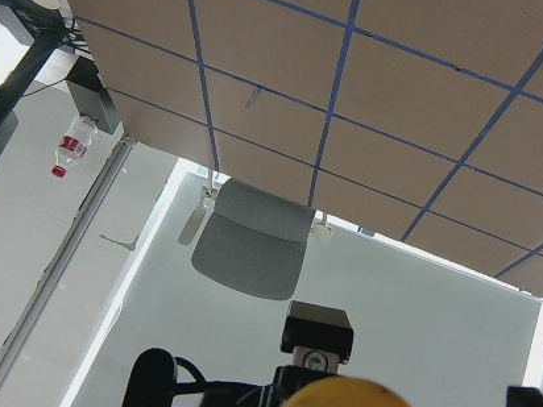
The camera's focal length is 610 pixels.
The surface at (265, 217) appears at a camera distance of 2.41 metres.
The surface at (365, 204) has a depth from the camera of 1.35 metres.
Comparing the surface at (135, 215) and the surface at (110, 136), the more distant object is the surface at (135, 215).
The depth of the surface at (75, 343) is 2.51 metres.
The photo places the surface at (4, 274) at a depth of 2.58 metres.
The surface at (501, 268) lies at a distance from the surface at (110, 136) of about 1.08 metres.
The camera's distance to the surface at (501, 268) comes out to 1.37 metres.
